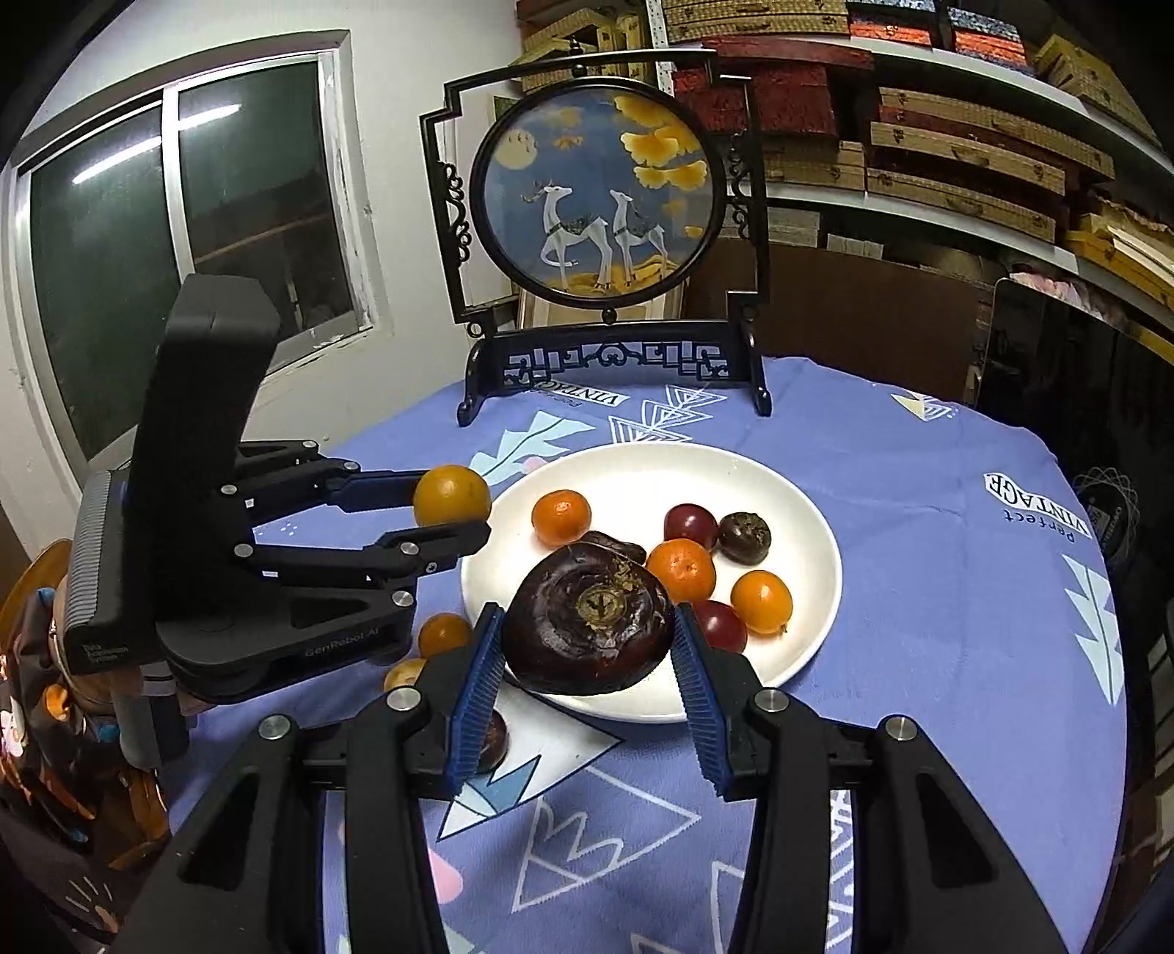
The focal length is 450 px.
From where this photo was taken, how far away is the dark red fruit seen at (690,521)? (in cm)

The dark red fruit seen at (690,521) sits about 30.0 centimeters away.

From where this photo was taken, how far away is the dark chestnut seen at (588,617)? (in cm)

The dark chestnut seen at (588,617) sits about 11.0 centimeters away.

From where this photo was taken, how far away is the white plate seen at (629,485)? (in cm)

The white plate seen at (629,485) sits about 38.8 centimeters away.

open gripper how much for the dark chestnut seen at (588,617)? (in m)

Best guess: 0.041 meters.

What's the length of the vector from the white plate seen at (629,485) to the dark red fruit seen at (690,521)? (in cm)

About 9.8 centimeters, straight-line.

